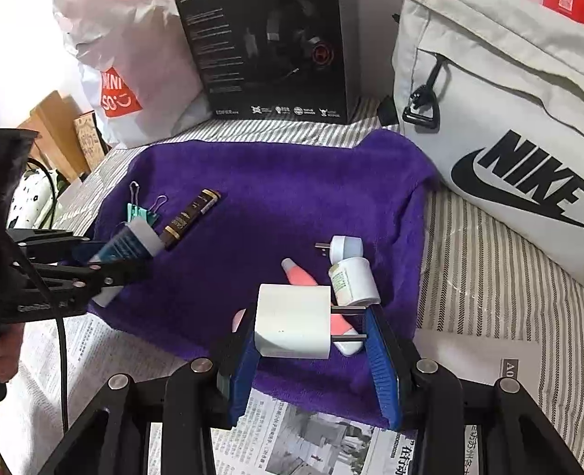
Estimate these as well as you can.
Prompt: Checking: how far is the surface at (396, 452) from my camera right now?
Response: Somewhere near 133 millimetres.

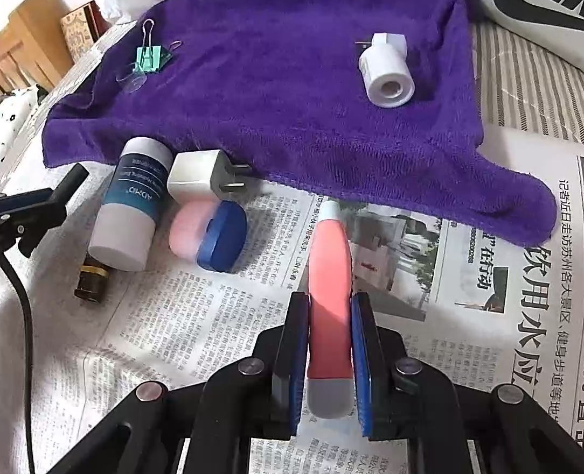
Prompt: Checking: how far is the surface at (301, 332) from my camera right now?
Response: Somewhere near 95 millimetres.

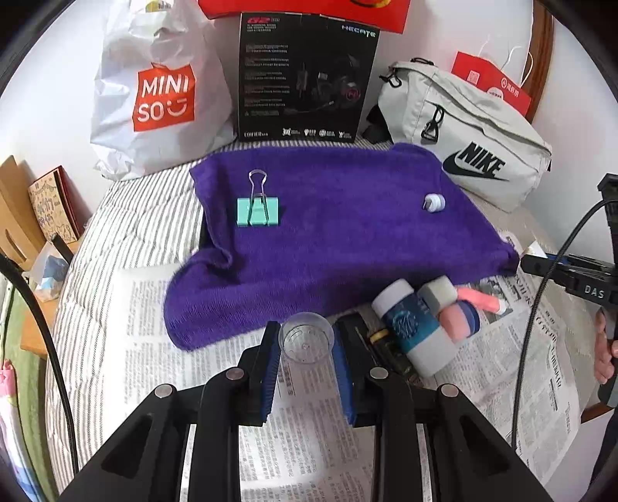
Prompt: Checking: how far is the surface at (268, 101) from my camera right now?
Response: Somewhere near 302 millimetres.

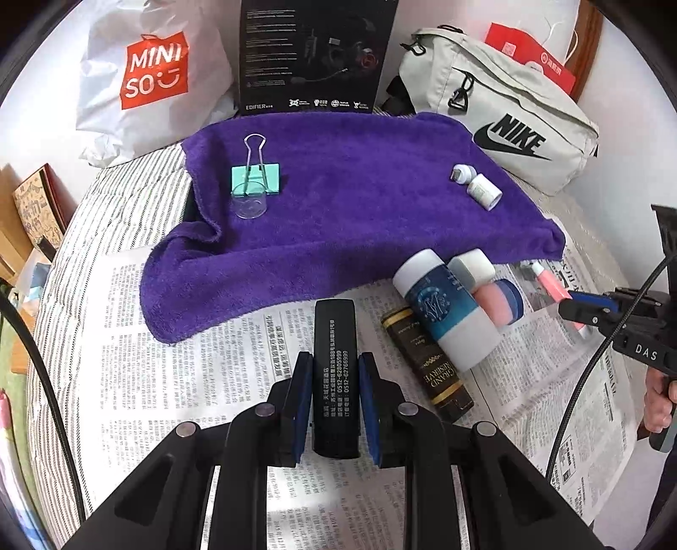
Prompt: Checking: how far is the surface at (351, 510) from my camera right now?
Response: Somewhere near 99 millimetres.

